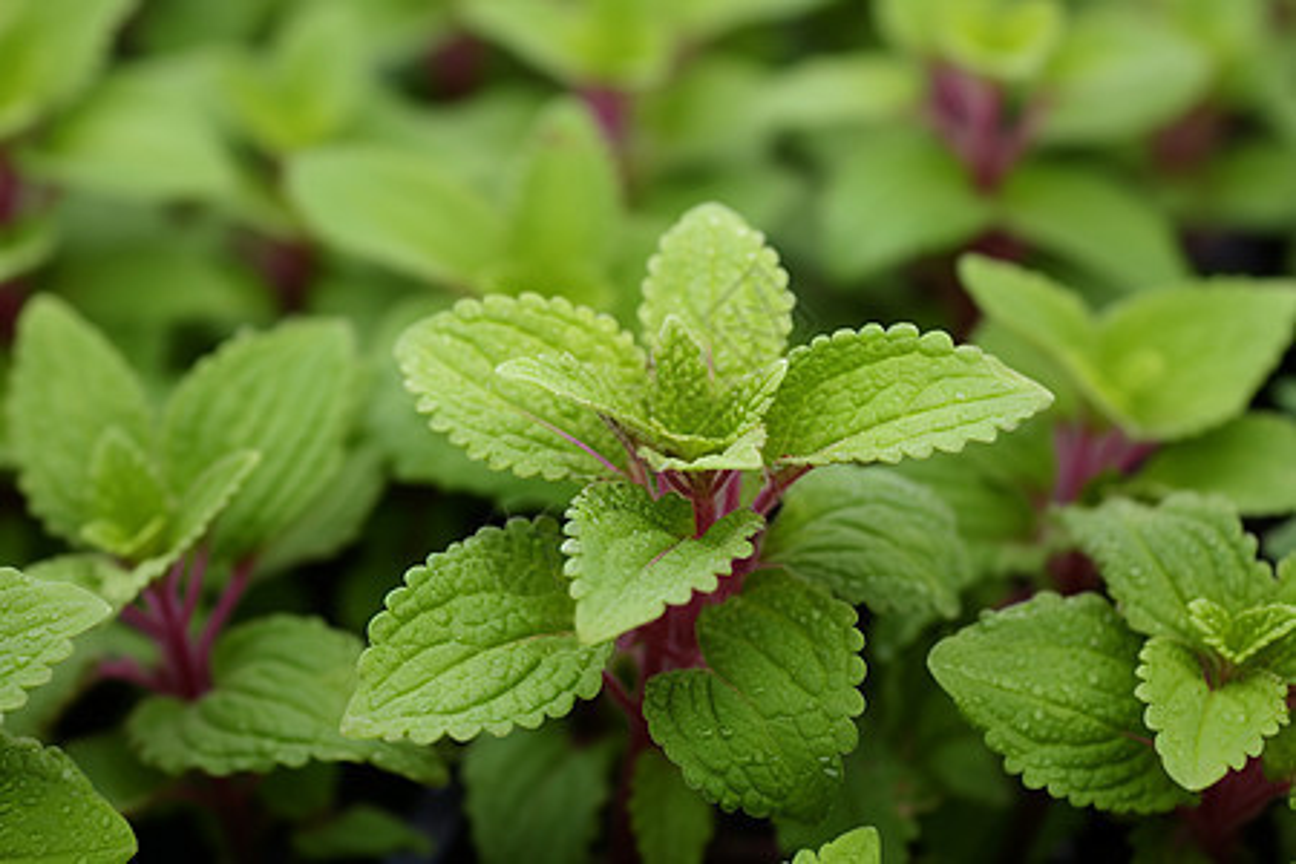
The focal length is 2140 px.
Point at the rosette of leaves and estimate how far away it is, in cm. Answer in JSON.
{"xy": [666, 516], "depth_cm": 35.0}
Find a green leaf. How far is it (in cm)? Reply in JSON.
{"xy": [272, 709], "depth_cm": 38.4}
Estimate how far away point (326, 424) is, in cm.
41.2
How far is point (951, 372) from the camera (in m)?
0.343
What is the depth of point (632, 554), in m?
0.336
